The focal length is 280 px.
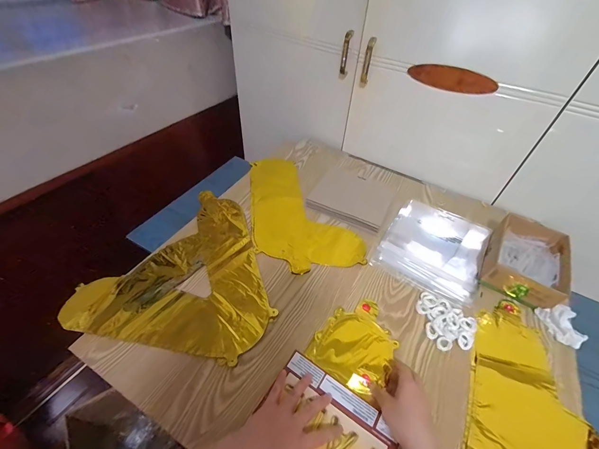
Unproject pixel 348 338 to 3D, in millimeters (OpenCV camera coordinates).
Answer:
(86, 203, 497)

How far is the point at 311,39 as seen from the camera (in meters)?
1.244

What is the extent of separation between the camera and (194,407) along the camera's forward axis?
16.32 inches

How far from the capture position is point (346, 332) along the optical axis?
0.504 metres

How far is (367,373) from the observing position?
460 mm

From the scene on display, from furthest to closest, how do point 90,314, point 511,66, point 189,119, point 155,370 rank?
point 189,119, point 511,66, point 90,314, point 155,370

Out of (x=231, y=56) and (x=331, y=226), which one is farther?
(x=231, y=56)

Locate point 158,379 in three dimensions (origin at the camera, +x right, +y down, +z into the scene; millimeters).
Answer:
(-219, 241, 437)

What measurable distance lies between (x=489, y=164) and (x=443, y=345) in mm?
544

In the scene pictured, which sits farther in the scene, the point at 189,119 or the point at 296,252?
the point at 189,119

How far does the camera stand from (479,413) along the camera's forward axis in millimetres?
433

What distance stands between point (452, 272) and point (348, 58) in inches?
23.74

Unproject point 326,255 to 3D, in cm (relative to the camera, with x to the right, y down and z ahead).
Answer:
(6.0, 6.9, 61.8)

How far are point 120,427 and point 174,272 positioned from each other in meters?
0.750

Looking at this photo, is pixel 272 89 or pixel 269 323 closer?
pixel 269 323

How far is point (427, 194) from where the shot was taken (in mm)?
793

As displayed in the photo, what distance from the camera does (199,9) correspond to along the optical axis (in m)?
1.048

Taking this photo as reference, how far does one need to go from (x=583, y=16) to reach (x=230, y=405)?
3.033 ft

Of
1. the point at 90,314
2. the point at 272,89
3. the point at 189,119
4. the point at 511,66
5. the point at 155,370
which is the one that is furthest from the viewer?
the point at 272,89

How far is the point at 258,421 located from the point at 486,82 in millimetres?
790

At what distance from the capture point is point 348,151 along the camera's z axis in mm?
917

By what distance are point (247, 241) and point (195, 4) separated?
972 millimetres

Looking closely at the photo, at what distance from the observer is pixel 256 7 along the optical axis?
102.3 cm
